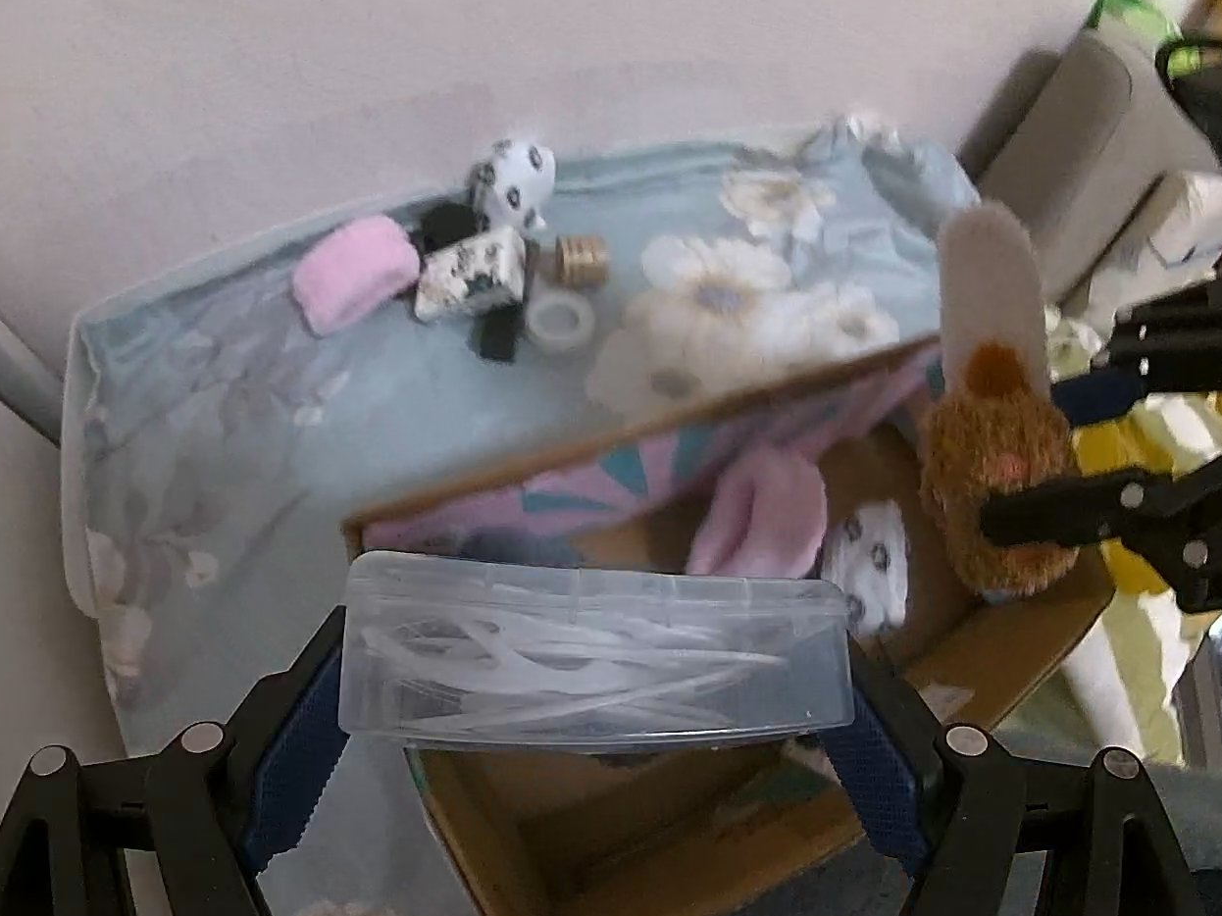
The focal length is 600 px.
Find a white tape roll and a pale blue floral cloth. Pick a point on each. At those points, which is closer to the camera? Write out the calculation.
White tape roll: pixel (561, 323), depth ≈ 34.8 cm
Pale blue floral cloth: pixel (223, 437), depth ≈ 30.4 cm
Comparison: 30.4 < 34.8
Closer to the camera: pale blue floral cloth
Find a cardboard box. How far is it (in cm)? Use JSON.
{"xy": [583, 858], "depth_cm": 25.2}
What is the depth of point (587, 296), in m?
0.357
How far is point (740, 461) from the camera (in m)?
0.277
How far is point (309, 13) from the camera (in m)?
0.197
